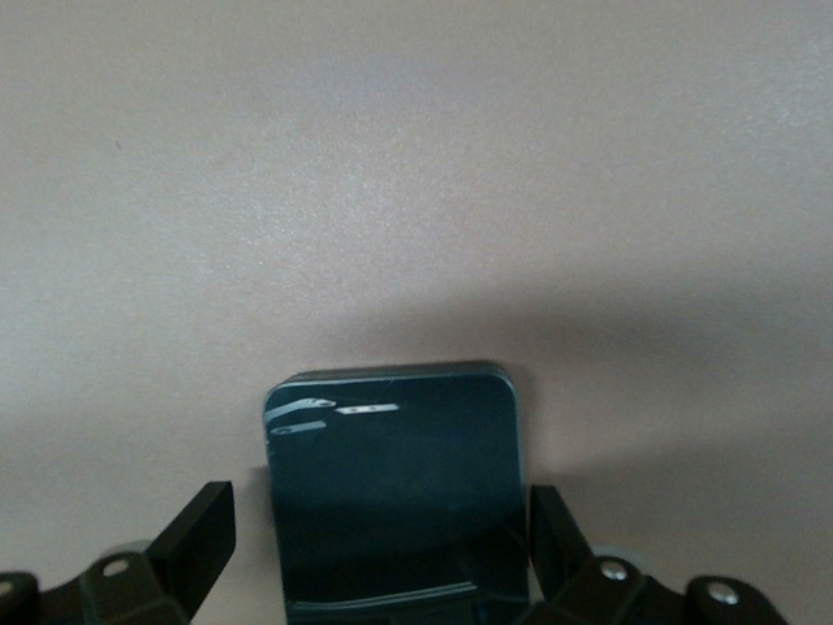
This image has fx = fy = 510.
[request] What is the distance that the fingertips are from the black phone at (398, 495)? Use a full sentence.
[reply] The black phone at (398, 495) is located 2.2 centimetres from the end effector's fingertips.
